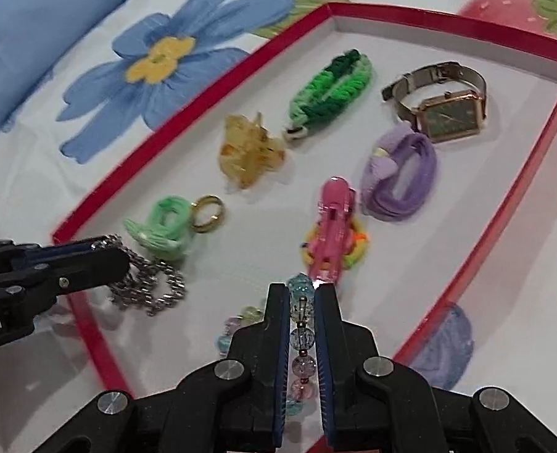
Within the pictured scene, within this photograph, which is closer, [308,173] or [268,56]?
[308,173]

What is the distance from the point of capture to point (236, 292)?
0.18 m

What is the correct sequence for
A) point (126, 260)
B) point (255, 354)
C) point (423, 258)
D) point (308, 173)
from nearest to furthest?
point (255, 354) → point (423, 258) → point (126, 260) → point (308, 173)

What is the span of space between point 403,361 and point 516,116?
14.9 cm

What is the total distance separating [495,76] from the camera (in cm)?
19.4

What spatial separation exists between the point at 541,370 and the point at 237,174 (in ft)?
0.60

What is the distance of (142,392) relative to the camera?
0.17 meters

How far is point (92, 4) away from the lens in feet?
1.53

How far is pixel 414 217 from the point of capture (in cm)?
16.7

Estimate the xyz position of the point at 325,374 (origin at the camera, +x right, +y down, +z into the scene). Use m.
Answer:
(0.011, 0.035, 0.083)

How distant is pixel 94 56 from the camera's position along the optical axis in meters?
0.43

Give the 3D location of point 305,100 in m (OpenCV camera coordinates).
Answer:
(0.017, -0.079, 0.231)

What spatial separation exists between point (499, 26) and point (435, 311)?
0.19 metres

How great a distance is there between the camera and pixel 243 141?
0.21 m

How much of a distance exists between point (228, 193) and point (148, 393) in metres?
0.12

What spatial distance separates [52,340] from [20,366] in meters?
0.03

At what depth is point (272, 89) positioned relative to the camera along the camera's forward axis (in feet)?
0.87

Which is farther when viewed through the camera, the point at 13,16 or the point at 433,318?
the point at 13,16

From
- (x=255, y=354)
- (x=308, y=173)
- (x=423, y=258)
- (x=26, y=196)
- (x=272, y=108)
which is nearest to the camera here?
(x=255, y=354)

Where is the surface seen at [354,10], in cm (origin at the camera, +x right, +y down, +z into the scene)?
(6.1, -17.3, 26.7)

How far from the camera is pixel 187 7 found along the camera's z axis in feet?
1.31

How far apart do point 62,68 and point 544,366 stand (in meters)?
0.62

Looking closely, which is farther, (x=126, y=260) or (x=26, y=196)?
(x=26, y=196)
